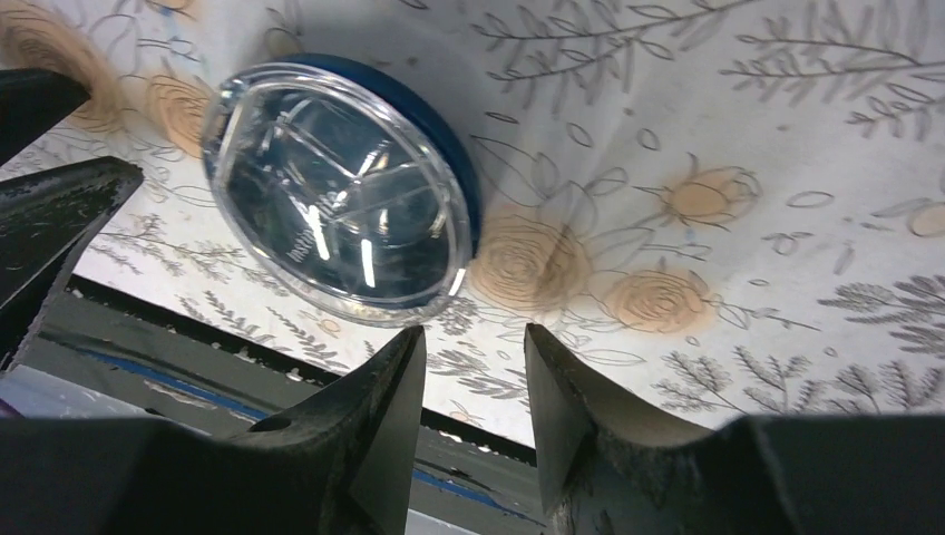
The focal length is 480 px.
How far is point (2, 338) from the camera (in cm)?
13.8
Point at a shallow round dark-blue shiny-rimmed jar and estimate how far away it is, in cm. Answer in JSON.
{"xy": [339, 166], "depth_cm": 12.2}
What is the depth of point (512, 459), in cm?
23.7
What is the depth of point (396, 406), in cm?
9.4
